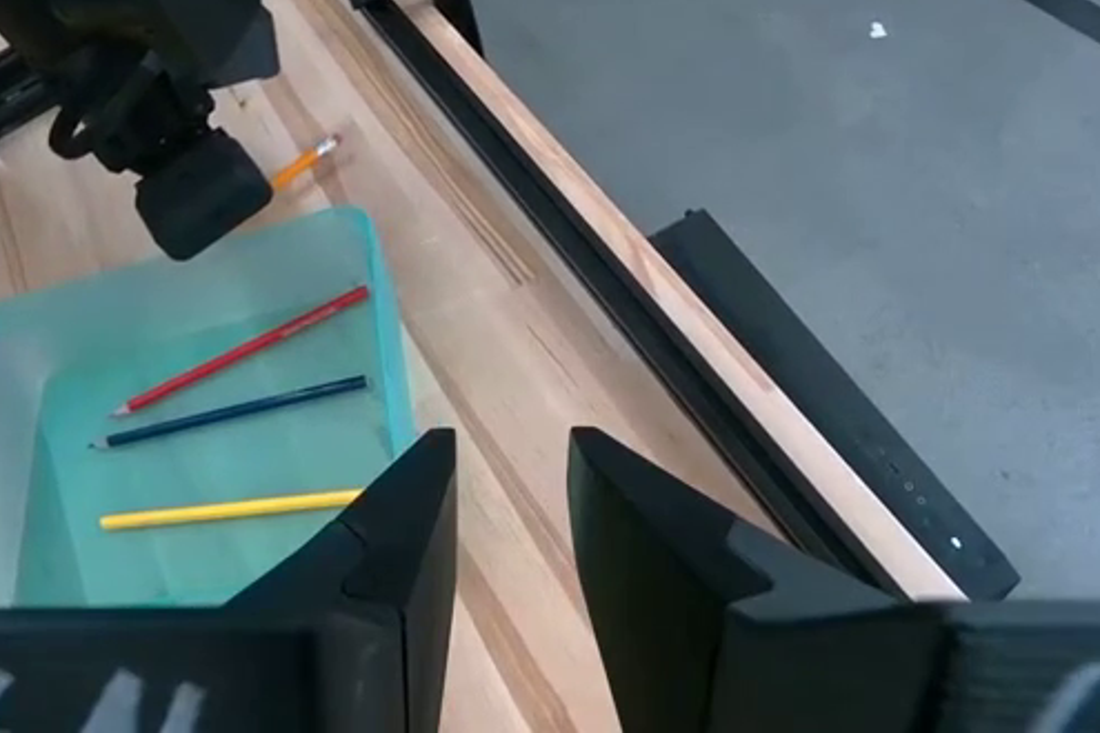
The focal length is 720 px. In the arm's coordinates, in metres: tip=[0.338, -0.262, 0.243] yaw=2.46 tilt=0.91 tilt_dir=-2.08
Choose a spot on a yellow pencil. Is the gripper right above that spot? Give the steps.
Yellow pencil: pixel (238, 509)
Going straight down, the gripper lands at: (601, 653)
Error right in the image ≈ -0.186 m
Error up in the image ≈ 0.076 m
Image right, in the arm's axes = (cos(yaw), sin(yaw)) = (cos(2.46), sin(2.46)) = (-0.777, 0.630)
Image up, in the arm's axes = (-sin(yaw), cos(yaw)) = (-0.630, -0.777)
Move = error right · image right + error up · image up = -0.186 · (-0.777, 0.630) + 0.076 · (-0.630, -0.777) = (0.097, -0.176) m
Goal = tip + move = (0.338, -0.262) + (0.097, -0.176) = (0.435, -0.438) m
Distance to move = √(0.097² + (-0.176)²) = 0.201 m
Lined up (within 0.02 m)? 0.201 ≥ 0.02, so no
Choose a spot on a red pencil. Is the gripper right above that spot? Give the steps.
Red pencil: pixel (250, 349)
Going straight down, the gripper lands at: (601, 653)
Error right in the image ≈ -0.193 m
Error up in the image ≈ 0.174 m
Image right, in the arm's axes = (cos(yaw), sin(yaw)) = (cos(2.46), sin(2.46)) = (-0.777, 0.630)
Image up, in the arm's axes = (-sin(yaw), cos(yaw)) = (-0.630, -0.777)
Move = error right · image right + error up · image up = -0.193 · (-0.777, 0.630) + 0.174 · (-0.630, -0.777) = (0.040, -0.257) m
Goal = tip + move = (0.338, -0.262) + (0.040, -0.257) = (0.378, -0.519) m
Distance to move = √(0.040² + (-0.257)²) = 0.260 m
Lined up (within 0.02 m)? 0.260 ≥ 0.02, so no
